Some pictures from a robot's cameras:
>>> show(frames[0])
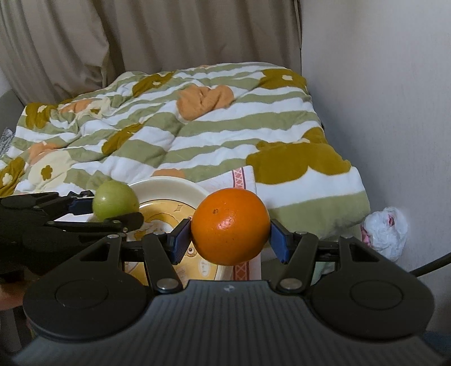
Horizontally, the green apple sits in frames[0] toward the left.
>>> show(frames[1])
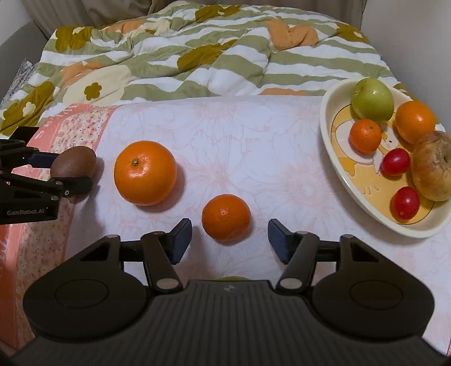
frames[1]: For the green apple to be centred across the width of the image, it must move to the left.
